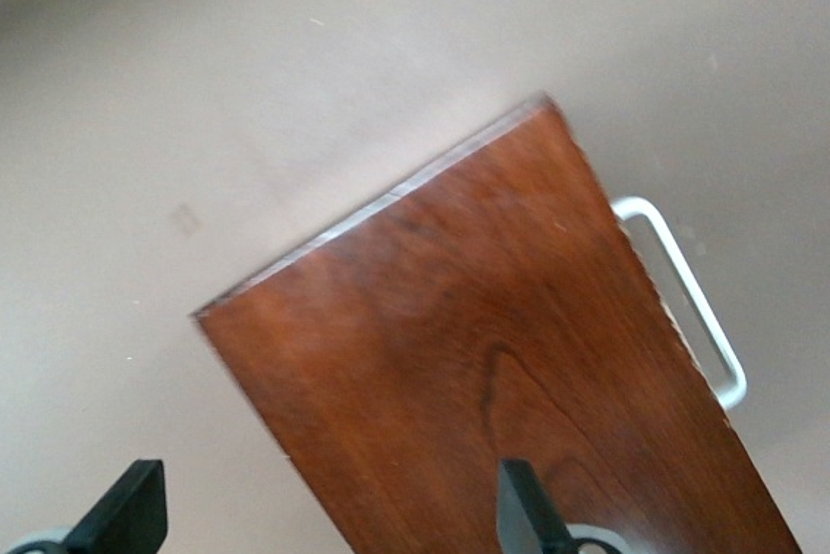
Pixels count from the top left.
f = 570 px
Q: Depth to the box at pixel (480,393), please. (Unit: meters)
A: 0.354 meters.
Q: Where is the box at pixel (480,393) left-right relative to the gripper fingers, and how far (meters)?
A: Right by 0.082 meters.
